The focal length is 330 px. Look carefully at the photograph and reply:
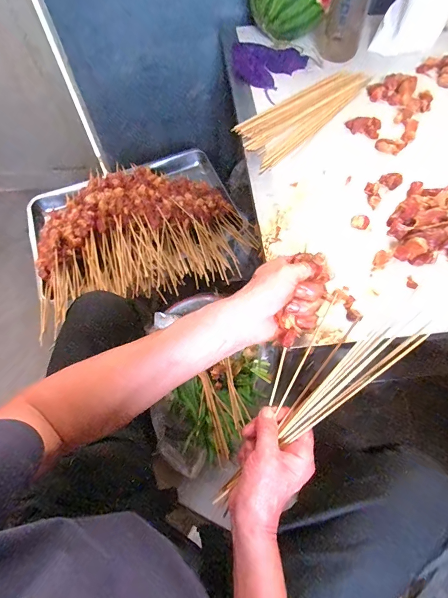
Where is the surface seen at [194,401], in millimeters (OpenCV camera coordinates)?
(-54, 191, 621)

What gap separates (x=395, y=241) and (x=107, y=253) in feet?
1.697

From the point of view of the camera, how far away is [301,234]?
487mm

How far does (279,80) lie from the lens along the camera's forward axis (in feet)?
2.220

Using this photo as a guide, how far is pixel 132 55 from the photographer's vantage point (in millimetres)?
893

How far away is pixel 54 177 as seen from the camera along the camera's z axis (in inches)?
52.98

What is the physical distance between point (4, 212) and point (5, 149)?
0.238 meters

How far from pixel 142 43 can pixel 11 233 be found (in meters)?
0.741

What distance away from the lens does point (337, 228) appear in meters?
0.490

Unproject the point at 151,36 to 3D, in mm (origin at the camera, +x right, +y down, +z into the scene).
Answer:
(-189, -687, 871)

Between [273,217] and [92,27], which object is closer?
[273,217]

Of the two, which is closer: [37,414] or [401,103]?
[37,414]

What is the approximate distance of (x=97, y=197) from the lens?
0.677 metres

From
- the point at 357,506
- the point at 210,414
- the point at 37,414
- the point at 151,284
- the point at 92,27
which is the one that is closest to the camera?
the point at 37,414

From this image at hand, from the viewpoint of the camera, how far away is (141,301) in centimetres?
65.1

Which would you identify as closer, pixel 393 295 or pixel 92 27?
pixel 393 295

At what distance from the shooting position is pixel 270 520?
32.4 centimetres

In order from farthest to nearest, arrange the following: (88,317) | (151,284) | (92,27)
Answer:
(92,27)
(151,284)
(88,317)

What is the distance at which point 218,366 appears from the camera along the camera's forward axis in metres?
0.614

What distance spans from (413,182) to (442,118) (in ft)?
0.637

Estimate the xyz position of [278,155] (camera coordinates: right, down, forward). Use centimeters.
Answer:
(9.4, -24.6, 57.2)

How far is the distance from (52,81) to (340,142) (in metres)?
0.962

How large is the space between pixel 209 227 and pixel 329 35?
45.0 cm
